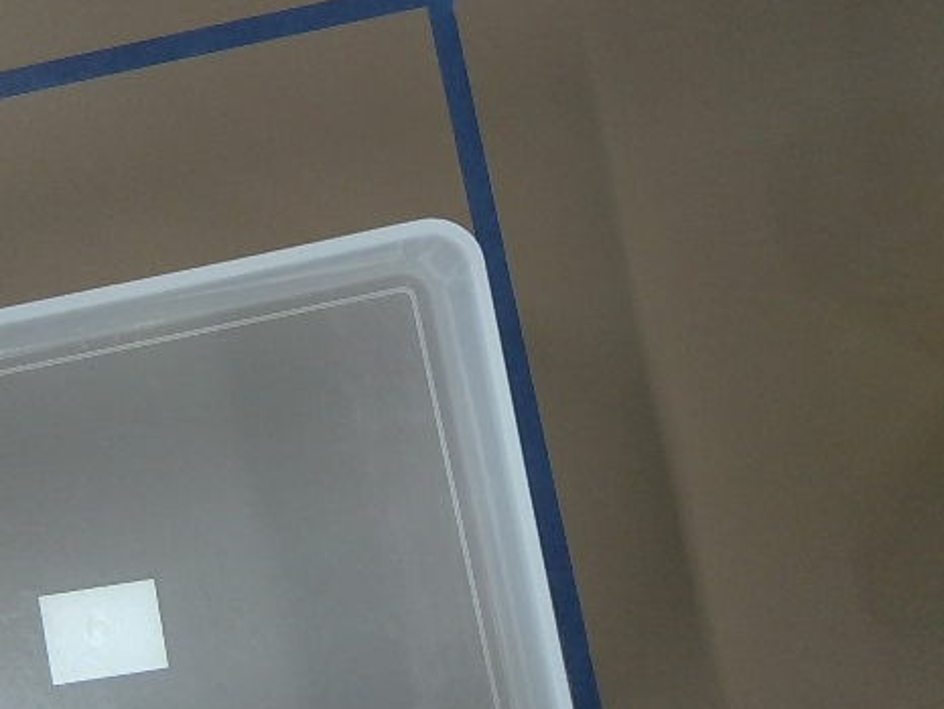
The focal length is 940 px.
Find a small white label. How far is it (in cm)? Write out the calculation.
Position in the image: (104, 630)
Edge pixels: (44, 641), (161, 623)
Size in pixels = √((161 - 44)² + (641 - 623)²) = 118 px
Physical size ≈ 4.5 cm
Distance from the camera = focal length · physical size / size in pixels = 940 · 4.5 / 118 = 35.8 cm
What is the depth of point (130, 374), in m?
0.360
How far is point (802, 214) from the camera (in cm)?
36.2
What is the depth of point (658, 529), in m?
0.365
